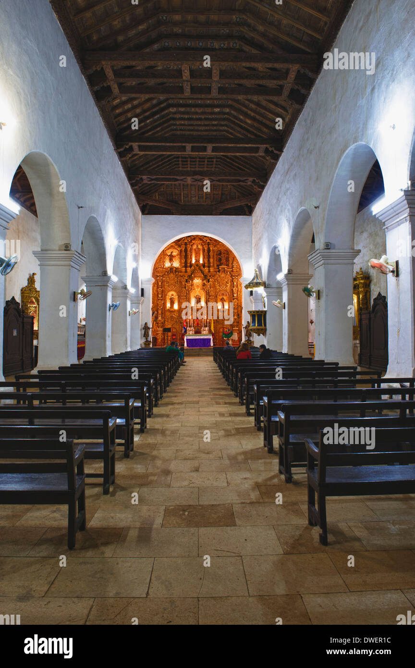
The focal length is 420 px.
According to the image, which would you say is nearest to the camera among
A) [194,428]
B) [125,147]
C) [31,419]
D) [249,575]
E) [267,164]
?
[249,575]

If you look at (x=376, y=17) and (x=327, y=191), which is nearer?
(x=376, y=17)

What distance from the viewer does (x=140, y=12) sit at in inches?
350

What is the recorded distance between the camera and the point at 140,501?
3.31 metres

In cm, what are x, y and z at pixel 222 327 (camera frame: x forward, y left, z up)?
(2675, -97, 45)

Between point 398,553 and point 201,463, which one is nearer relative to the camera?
point 398,553

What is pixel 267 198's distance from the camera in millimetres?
16672

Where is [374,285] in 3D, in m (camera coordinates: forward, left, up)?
(14.76, -5.92, 1.73)

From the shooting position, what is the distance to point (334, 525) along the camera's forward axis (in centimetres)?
285

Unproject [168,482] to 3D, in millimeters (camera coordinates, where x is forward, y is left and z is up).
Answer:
(3730, 346, -1330)

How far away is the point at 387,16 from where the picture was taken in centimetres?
605

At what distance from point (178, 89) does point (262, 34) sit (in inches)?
101

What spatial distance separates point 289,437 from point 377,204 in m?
4.12

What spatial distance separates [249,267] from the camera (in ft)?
69.9

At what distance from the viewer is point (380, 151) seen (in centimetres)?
638

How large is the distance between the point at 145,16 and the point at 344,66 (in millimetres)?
4505

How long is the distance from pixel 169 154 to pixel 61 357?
9.56 m

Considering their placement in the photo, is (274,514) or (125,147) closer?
(274,514)

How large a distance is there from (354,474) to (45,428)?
213 centimetres

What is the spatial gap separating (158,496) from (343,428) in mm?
1578

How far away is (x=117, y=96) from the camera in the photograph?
1077cm

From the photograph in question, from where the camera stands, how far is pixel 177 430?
581 cm

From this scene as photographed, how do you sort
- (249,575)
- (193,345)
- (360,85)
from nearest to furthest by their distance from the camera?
(249,575)
(360,85)
(193,345)
